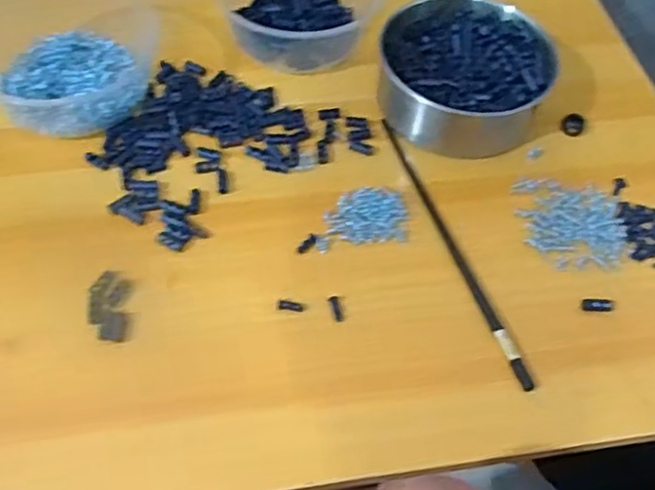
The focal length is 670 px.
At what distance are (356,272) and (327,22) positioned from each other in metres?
0.243

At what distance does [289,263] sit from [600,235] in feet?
0.695

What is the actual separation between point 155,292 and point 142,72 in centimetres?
19.1

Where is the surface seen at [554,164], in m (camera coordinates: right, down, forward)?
(0.167, -0.059, 0.500)

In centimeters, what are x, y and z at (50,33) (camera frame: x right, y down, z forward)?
(-21.7, -16.4, 51.8)

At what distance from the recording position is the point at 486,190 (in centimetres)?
48.1

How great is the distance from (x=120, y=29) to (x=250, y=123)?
0.142 meters

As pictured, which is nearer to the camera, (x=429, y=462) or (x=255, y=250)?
(x=429, y=462)

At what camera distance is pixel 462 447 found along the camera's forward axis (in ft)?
1.240

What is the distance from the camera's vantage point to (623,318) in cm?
42.7

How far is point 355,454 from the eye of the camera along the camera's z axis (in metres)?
0.373

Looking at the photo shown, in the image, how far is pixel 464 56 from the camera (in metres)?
0.514

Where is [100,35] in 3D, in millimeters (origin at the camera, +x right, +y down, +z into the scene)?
(-182, -167, 532)

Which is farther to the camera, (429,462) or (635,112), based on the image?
(635,112)

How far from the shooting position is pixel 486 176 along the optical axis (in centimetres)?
49.0

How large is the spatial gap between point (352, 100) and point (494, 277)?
179mm

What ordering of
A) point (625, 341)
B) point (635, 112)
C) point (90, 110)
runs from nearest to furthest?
point (625, 341) < point (90, 110) < point (635, 112)

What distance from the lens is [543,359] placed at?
1.337ft

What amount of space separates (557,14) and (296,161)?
0.891ft

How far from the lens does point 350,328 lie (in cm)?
41.0

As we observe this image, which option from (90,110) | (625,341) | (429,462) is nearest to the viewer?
(429,462)

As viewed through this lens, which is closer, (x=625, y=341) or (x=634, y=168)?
(x=625, y=341)

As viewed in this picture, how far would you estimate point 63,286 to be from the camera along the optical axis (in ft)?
1.332
